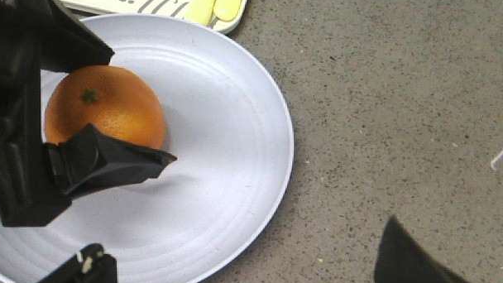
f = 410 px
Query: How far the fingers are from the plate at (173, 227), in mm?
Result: Estimated at 163 mm.
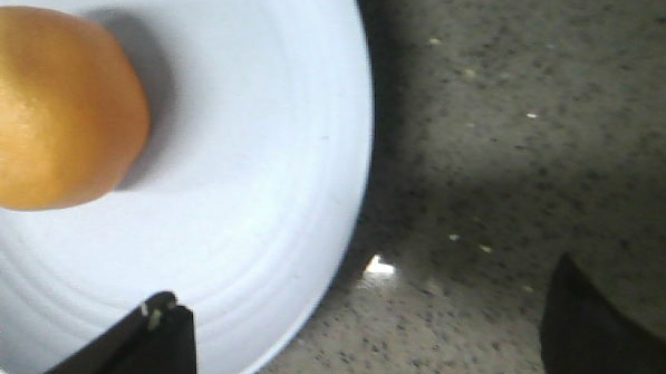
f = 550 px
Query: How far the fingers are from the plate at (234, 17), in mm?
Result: Estimated at 150 mm.
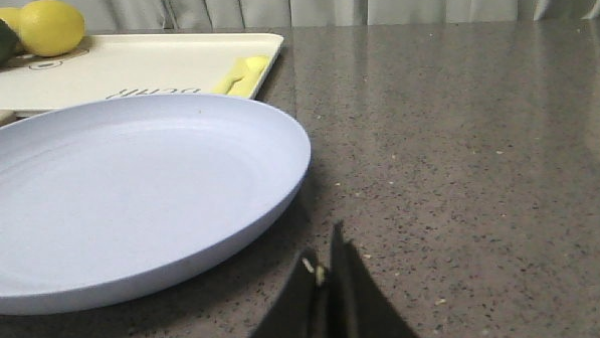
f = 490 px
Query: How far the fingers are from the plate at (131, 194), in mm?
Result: Estimated at 235 mm.
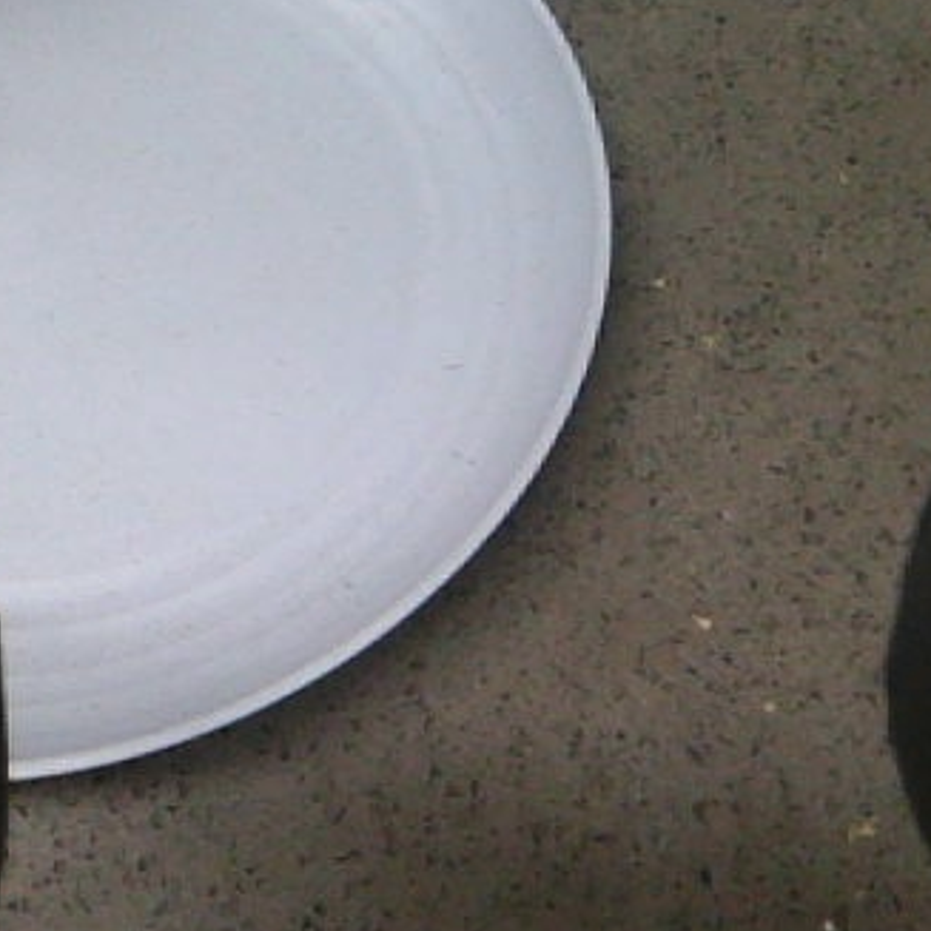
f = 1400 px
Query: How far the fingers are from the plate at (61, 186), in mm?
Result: Estimated at 212 mm.
